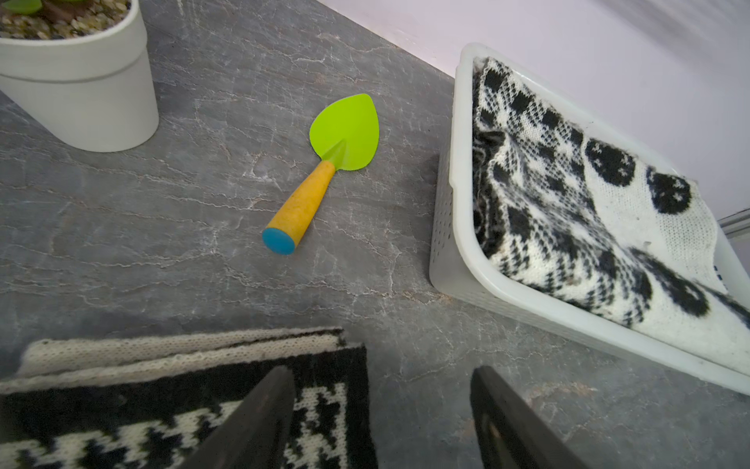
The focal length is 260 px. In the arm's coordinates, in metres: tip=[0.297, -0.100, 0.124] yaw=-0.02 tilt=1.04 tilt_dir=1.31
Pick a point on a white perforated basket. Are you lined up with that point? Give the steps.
White perforated basket: pixel (506, 294)
Spot straight below the gripper: (332, 384)
Offset right in the image ≈ 0.079 m
Offset up in the image ≈ 0.041 m
Image right, in the arm's axes = (cos(yaw), sin(yaw)) = (cos(-0.02), sin(-0.02)) = (1.000, -0.020)
Image up, in the arm's axes = (-sin(yaw), cos(yaw)) = (0.020, 1.000)
Move = offset right × image right + offset up × image up = 0.079 × (1.000, -0.020) + 0.041 × (0.020, 1.000) = (0.080, 0.039) m
New position = tip + move = (0.297, -0.100) + (0.080, 0.039) = (0.377, -0.061) m
Length of the move = √(0.080² + 0.039²) = 0.089 m
Lined up (within 0.02 m)? 0.089 ≥ 0.02, so no
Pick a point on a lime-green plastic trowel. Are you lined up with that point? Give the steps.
Lime-green plastic trowel: pixel (345, 129)
Spot straight below the gripper: (332, 384)
Offset right in the image ≈ 0.001 m
Offset up in the image ≈ 0.233 m
Image right, in the arm's axes = (cos(yaw), sin(yaw)) = (cos(-0.02), sin(-0.02)) = (1.000, -0.020)
Image up, in the arm's axes = (-sin(yaw), cos(yaw)) = (0.020, 1.000)
Move = offset right × image right + offset up × image up = 0.001 × (1.000, -0.020) + 0.233 × (0.020, 1.000) = (0.006, 0.233) m
New position = tip + move = (0.297, -0.100) + (0.006, 0.233) = (0.303, 0.133) m
Length of the move = √(0.006² + 0.233²) = 0.233 m
Lined up (within 0.02 m)? 0.233 ≥ 0.02, so no
